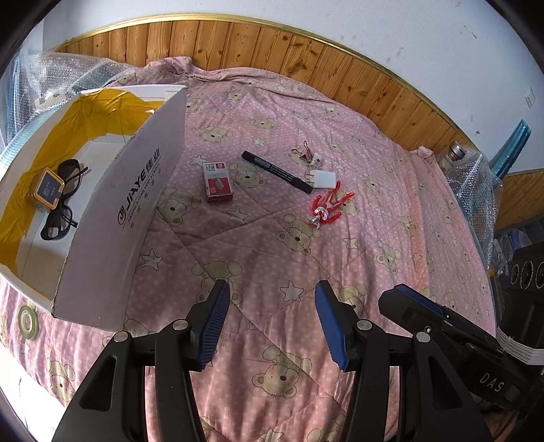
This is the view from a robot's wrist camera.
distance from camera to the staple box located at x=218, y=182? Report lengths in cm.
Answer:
I'd say 28.6cm.
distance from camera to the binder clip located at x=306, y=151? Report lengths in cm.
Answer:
I'd say 40.7cm.
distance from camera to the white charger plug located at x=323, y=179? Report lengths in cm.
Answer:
I'd say 34.5cm.
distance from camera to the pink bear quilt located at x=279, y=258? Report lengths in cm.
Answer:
I'd say 26.7cm.
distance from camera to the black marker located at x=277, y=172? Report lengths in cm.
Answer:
I'd say 34.0cm.
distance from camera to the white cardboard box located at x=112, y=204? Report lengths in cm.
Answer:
I'd say 13.9cm.
